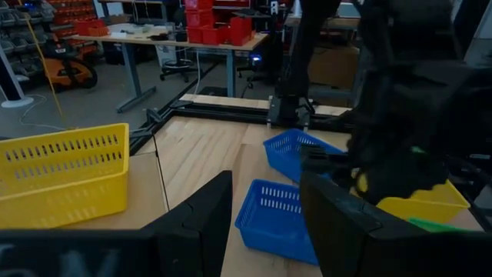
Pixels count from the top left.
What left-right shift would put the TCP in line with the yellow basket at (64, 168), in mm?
247 to the left
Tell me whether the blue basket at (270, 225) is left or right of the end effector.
right
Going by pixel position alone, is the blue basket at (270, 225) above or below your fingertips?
below
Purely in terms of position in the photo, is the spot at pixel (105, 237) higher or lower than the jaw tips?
lower
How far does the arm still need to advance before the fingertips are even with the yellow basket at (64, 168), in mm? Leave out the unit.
189
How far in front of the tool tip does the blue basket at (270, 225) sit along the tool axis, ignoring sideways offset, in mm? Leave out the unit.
256
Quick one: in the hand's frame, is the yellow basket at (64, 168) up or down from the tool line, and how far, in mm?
87 down
